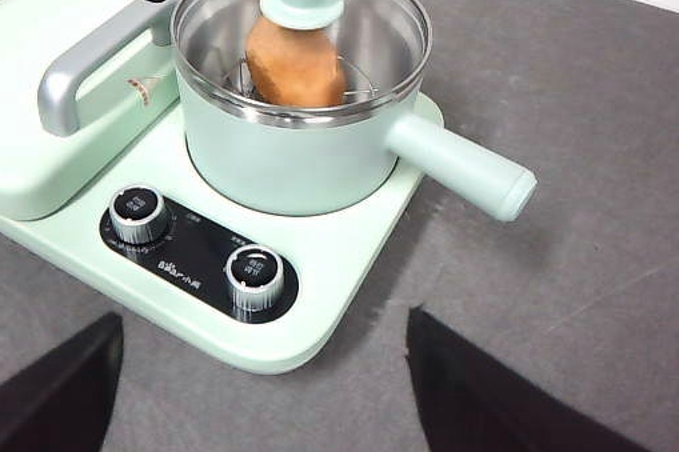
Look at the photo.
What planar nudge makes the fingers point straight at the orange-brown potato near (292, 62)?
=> I'd say 1.7 centimeters to the right and 1.3 centimeters up.
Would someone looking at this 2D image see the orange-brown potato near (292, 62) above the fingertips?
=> Yes.
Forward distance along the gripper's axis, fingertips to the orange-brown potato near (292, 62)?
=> Approx. 24.9 centimeters.
